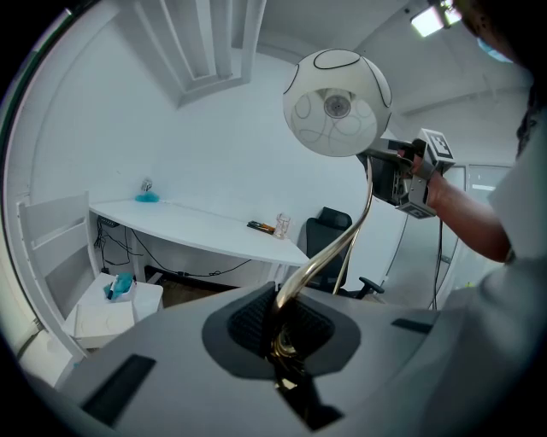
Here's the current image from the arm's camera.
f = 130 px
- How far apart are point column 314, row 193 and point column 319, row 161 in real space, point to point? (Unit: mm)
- About 309mm.
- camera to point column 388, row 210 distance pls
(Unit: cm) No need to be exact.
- About 150cm.
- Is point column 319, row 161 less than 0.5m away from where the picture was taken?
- No.
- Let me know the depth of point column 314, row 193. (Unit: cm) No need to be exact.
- About 118cm.
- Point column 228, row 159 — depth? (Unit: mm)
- About 955mm.
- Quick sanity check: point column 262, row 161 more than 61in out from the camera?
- No.
